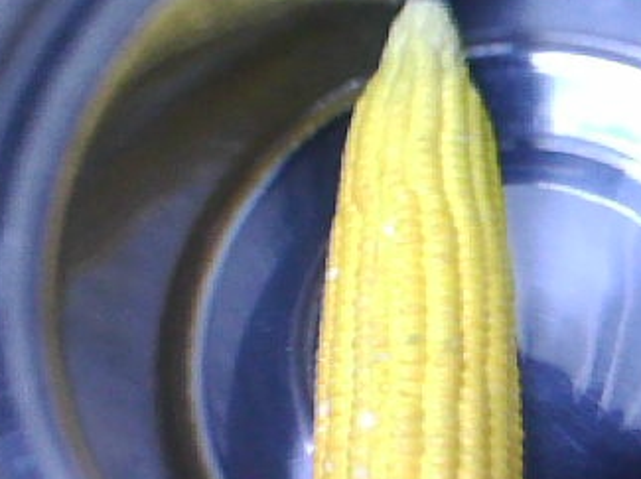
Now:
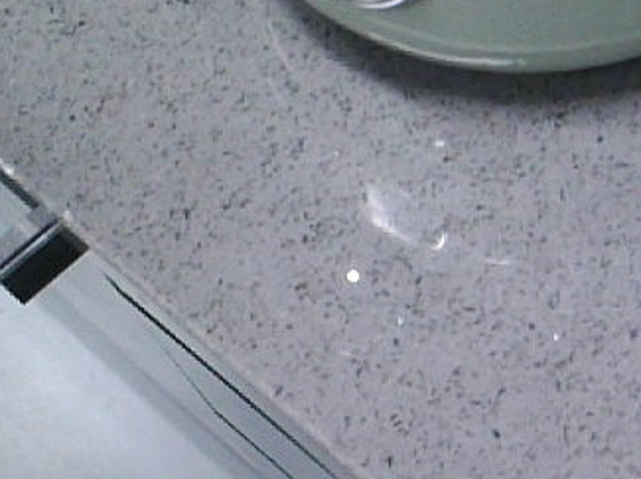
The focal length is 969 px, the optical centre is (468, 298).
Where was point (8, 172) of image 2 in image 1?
out of view
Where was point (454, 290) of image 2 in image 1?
out of view
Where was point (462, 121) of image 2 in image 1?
out of view
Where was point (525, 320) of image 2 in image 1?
out of view
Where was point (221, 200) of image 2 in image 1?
out of view
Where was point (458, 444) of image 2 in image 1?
out of view
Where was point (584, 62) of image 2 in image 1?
out of view
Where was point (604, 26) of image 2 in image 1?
out of view
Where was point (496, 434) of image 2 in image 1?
out of view
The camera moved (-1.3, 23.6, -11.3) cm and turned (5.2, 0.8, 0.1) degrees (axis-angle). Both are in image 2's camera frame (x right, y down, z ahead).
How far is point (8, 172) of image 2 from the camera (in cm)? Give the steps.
In image 1: out of view, so can't triangulate
Depth by eye ~ 36.1 cm
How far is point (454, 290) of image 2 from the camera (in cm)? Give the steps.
In image 1: out of view, so can't triangulate
Depth by eye ~ 33.2 cm
